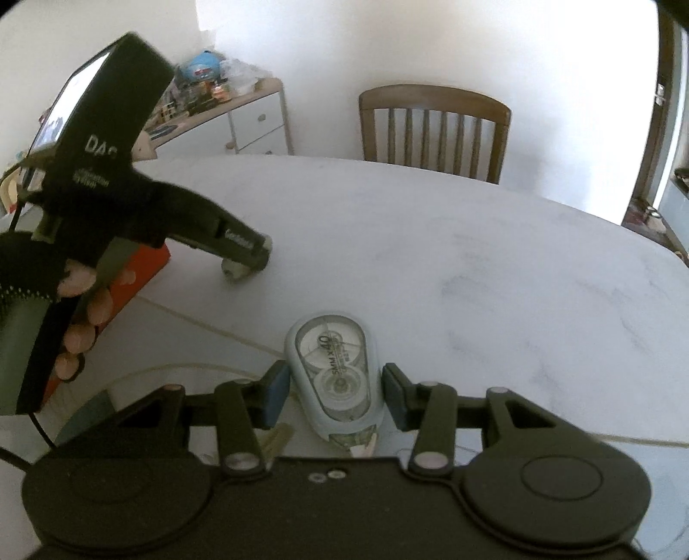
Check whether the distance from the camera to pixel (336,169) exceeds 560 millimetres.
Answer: no
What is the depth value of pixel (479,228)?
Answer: 278 millimetres
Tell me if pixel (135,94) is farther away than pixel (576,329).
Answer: no
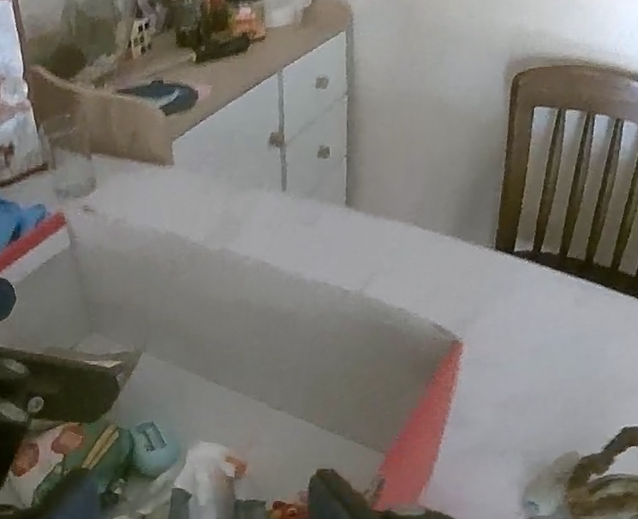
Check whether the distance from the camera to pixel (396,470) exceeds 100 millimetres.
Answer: yes
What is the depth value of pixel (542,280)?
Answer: 533 millimetres
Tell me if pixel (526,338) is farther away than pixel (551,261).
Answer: no
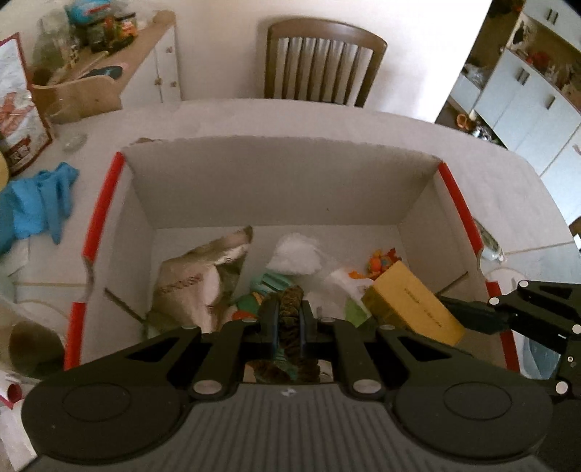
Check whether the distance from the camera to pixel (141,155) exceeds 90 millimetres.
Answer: yes
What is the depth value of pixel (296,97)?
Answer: 991 millimetres
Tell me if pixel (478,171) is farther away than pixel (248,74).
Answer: no
